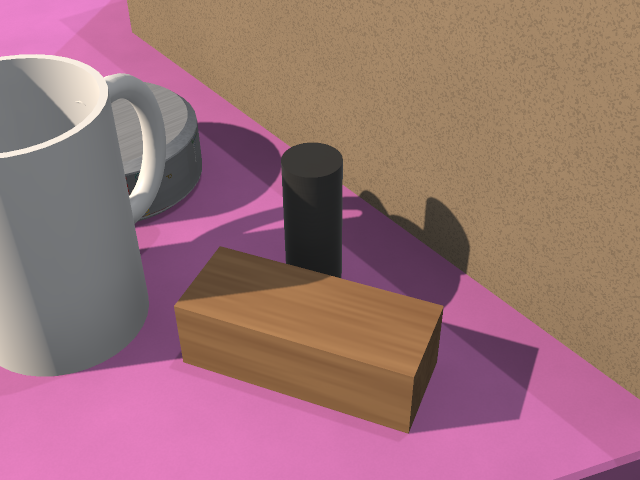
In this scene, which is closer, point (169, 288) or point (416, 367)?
point (416, 367)

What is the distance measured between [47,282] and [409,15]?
0.17 meters

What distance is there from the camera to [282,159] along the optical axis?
331mm

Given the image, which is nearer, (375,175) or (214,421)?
(214,421)

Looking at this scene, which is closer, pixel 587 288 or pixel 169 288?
pixel 587 288

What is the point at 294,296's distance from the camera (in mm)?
317

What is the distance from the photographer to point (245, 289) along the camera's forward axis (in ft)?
1.05

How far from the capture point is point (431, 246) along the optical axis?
0.38 metres

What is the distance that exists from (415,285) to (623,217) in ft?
0.34

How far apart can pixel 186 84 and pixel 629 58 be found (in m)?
0.30

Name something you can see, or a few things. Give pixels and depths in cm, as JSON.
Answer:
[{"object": "mug", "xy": [70, 214], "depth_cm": 28.8}]

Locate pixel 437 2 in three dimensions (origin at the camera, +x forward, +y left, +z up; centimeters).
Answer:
(31.6, -4.4, 8.9)

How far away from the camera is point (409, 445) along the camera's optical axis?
0.992 feet

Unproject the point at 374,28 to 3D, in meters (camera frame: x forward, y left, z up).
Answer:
(0.353, -0.023, 0.089)

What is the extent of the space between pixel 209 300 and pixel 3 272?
7.3cm

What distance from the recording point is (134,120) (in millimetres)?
406

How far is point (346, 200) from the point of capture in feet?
1.36

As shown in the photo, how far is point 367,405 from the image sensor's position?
30.5cm
